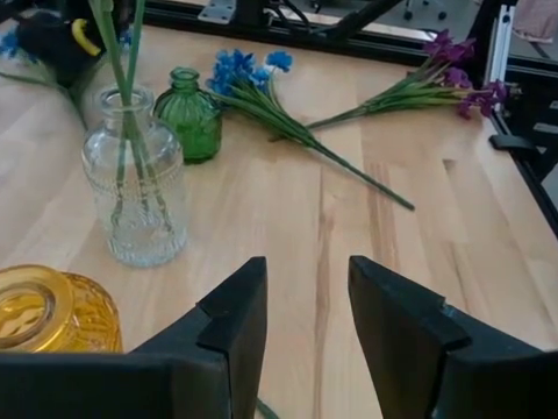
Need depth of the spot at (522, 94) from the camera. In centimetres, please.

62.9

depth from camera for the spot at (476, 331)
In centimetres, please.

6.4

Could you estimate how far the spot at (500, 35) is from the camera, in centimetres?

54.8

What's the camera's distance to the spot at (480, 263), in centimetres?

33.0

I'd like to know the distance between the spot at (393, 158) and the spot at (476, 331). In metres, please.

0.383

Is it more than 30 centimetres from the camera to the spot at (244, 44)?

Yes.

